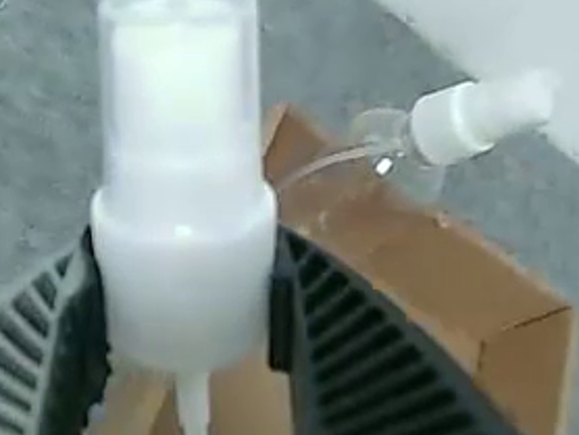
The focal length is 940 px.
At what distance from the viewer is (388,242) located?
38.3cm

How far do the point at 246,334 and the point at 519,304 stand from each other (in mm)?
293

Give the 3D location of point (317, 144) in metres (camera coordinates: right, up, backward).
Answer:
(0.011, 0.029, -0.373)

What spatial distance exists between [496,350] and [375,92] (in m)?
0.143

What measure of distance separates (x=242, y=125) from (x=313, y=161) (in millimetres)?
256

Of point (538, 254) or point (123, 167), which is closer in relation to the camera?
point (123, 167)

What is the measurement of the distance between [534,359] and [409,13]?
0.213 meters

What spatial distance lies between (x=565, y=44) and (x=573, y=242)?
0.113 meters

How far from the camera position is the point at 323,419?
0.324ft

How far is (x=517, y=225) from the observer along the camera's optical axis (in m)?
0.445

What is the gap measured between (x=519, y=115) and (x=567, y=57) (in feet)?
0.748

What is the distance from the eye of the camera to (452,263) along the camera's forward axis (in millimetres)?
393

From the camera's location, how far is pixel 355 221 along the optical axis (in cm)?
37.5

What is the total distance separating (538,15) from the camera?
493 mm

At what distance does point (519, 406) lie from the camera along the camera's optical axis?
0.392 meters

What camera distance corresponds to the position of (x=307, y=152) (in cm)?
37.3

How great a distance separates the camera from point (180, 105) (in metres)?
0.114

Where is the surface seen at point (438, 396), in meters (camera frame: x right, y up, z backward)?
(0.016, -0.019, -0.101)

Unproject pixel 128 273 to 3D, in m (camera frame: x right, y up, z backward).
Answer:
(-0.021, -0.007, -0.123)
